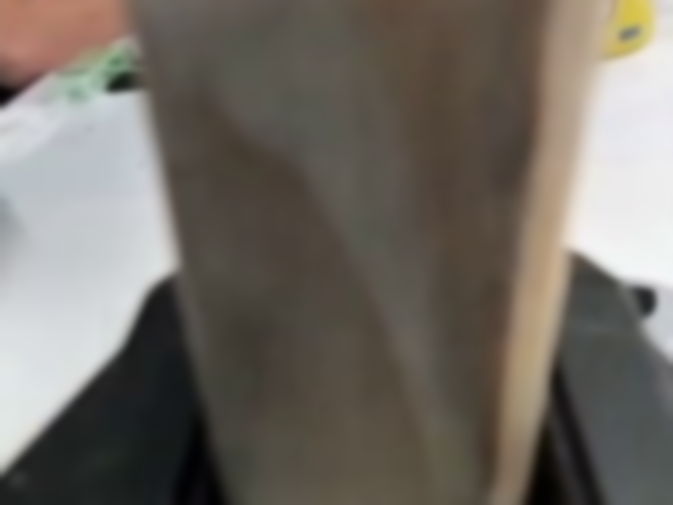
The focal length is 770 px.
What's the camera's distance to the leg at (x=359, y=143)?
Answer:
Maybe 5.2 centimetres.
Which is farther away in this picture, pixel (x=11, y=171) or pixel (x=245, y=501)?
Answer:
I think pixel (x=11, y=171).
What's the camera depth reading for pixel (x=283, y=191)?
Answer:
I'd say 5.4 centimetres.
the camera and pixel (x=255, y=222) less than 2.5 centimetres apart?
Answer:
Nope.
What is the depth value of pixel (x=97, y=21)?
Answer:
Roughly 87.1 centimetres.
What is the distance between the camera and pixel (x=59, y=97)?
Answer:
Depth: 77.5 centimetres.
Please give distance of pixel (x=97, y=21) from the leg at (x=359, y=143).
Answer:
I get 90.0 centimetres.
